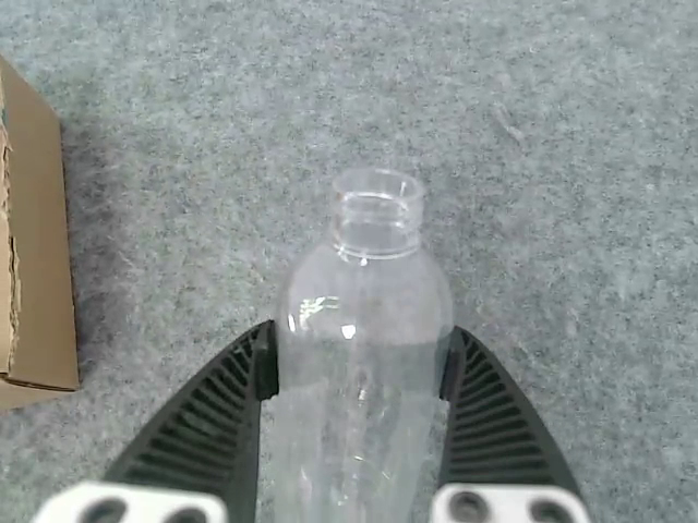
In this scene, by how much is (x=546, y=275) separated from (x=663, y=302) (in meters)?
0.06

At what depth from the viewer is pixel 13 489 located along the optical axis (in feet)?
0.70

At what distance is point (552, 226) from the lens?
0.856ft

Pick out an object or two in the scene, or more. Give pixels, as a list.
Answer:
- uncapped bottle [371, 263]

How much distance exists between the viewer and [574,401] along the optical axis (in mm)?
226

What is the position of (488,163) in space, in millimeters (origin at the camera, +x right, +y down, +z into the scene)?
(72, -56, 276)

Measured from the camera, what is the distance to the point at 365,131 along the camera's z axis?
28.6 cm

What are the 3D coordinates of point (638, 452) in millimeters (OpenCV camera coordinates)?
(123, 84, 217)

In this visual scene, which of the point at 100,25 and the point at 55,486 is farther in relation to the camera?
the point at 100,25

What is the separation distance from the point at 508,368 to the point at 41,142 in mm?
260

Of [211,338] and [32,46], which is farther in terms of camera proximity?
[32,46]

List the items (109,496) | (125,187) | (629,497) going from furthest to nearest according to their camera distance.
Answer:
(125,187)
(629,497)
(109,496)

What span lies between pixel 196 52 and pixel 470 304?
23.0cm

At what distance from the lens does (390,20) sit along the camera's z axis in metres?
0.32

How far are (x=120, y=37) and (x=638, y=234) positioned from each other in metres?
0.33

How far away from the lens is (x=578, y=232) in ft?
0.85

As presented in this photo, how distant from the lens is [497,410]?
10.1 cm

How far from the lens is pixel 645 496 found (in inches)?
8.25
